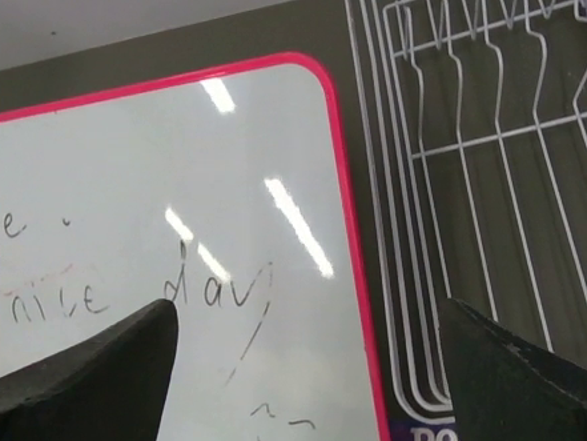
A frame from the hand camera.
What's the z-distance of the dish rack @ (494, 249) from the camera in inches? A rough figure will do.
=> The camera sees the dish rack @ (494, 249) at a depth of 15 inches.
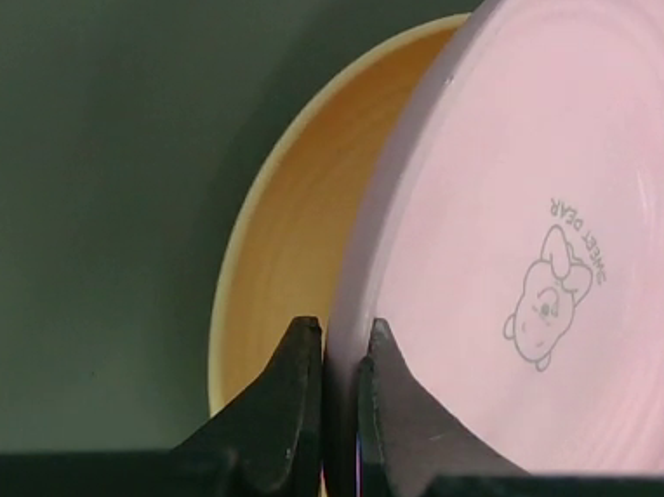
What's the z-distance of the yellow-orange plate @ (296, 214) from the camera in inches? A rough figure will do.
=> The camera sees the yellow-orange plate @ (296, 214) at a depth of 8 inches.
